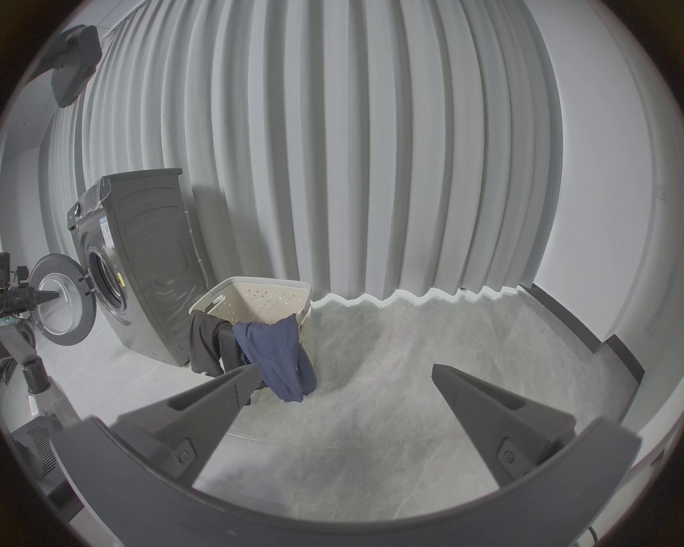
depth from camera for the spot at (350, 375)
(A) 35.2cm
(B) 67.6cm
B

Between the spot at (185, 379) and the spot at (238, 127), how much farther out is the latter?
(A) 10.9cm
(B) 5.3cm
A

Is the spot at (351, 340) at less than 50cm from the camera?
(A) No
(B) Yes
A

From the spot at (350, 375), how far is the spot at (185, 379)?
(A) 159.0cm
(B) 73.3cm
B

